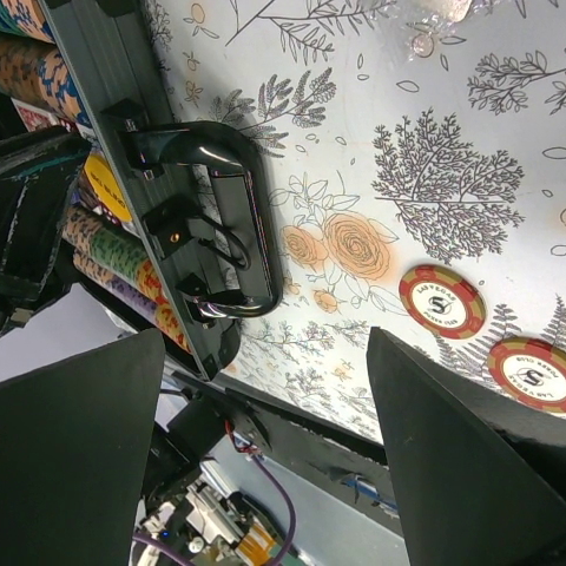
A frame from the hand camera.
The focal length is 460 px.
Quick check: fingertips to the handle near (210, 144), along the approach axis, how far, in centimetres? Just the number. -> 11
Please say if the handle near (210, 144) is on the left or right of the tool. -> left
